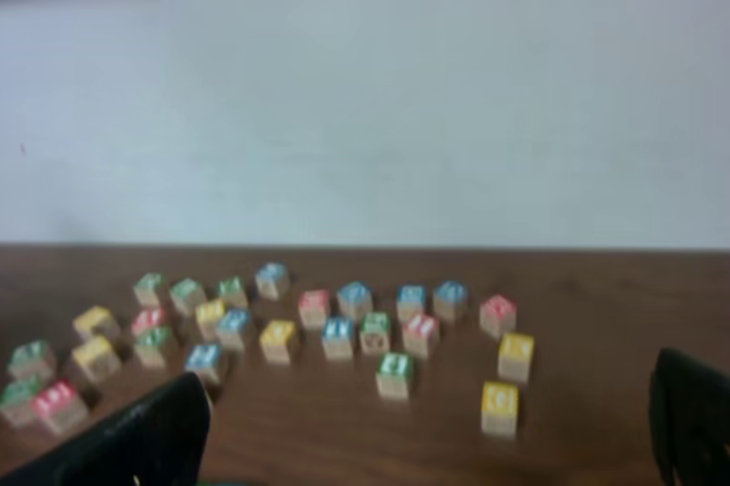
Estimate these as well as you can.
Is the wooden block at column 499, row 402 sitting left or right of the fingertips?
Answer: That's right.
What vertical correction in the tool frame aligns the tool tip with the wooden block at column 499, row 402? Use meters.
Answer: You need 0.216 metres down.
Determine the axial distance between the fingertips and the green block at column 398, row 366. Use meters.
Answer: About 0.265 metres along the axis.
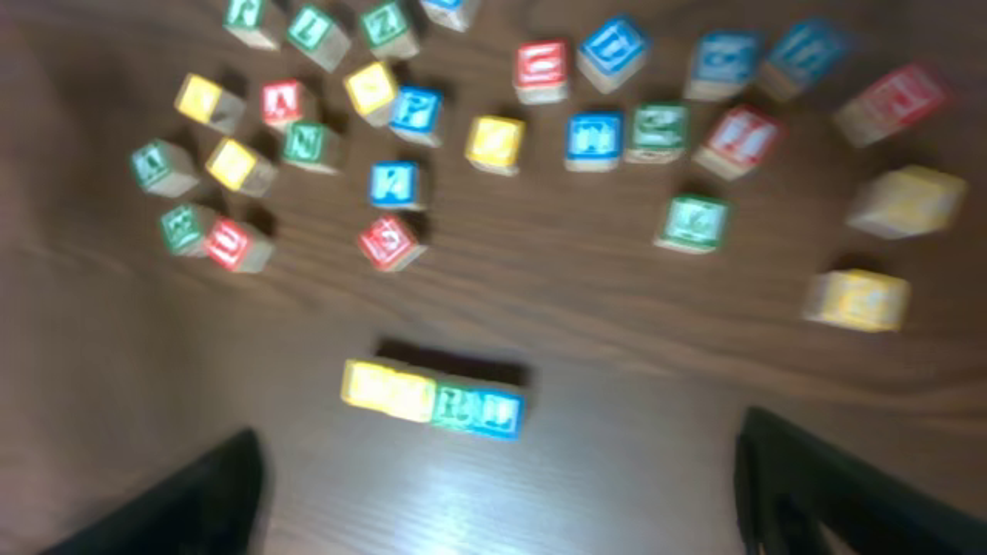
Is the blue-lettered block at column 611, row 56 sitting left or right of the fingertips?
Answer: That's right.
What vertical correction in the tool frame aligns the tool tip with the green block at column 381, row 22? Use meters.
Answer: You need 0.088 metres up.
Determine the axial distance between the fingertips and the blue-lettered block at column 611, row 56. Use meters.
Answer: About 0.285 metres along the axis.
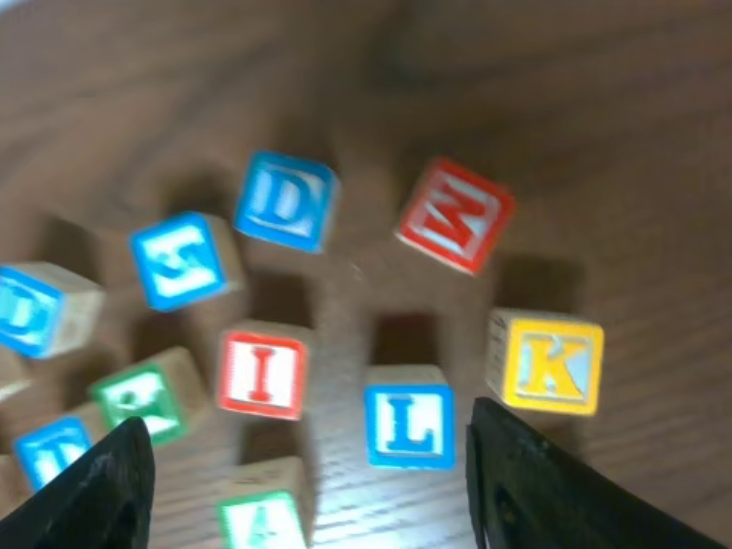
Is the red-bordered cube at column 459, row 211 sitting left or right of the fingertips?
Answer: That's right.
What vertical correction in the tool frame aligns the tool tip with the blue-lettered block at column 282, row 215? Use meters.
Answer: You need 0.015 metres up.
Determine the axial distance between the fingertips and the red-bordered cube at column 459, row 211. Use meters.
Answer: About 0.092 metres along the axis.
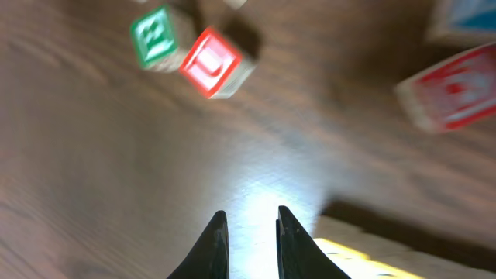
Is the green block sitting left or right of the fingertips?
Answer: That's left.
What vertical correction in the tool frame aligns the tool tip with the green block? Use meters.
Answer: You need 0.068 metres up.
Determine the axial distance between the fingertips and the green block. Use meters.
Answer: About 0.104 metres along the axis.
